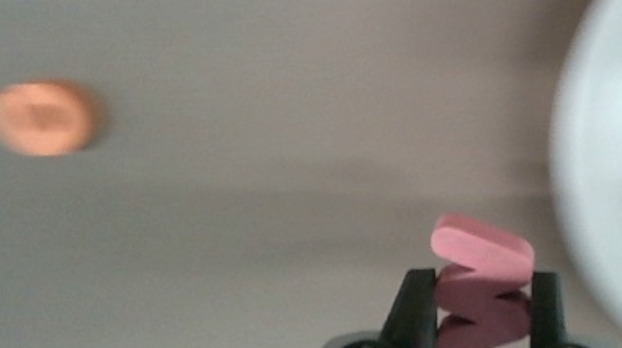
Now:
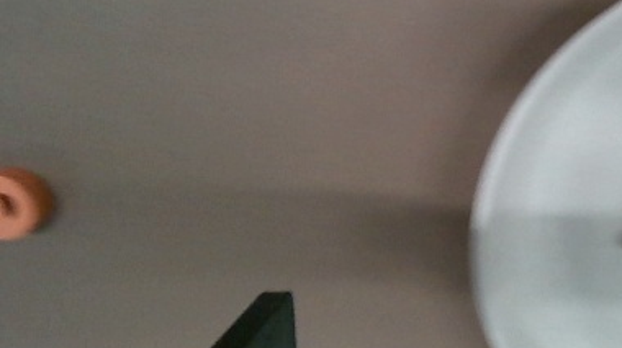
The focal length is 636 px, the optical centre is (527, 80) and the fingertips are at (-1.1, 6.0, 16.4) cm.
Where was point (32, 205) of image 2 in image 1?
[84, 120]
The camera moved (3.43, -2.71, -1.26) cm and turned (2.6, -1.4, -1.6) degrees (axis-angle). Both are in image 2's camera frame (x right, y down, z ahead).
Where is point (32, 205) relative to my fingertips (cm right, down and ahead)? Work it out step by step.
Same point in image 1: (84, 120)
Lens distortion: small
Corrected for the turn = (84, 120) rotated by (-2.6, 1.4, 1.6) degrees = (104, 136)
Disparity in x = 104 − 32 = 72 px
Pixels from centre = 104 − 527 = -423 px
Depth = (focal length × move right − pixels from centre × move ahead) ÷ disparity = (636 × 3.43 − (-423) × (-1.26)) ÷ 72 = (2181.48 − 532.98) ÷ 72 = 1648.5 ÷ 72 = 22.9 cm
Right of the camera ≈ -18.1 cm
Down from the camera ≈ 4.5 cm
Offset = (right, down, depth) − fingertips = (-18.1, 4.5, 22.9) − (-1.1, 6.0, 16.4) = (-17.0, -1.5, 6.5) cm
Between the fingers? no
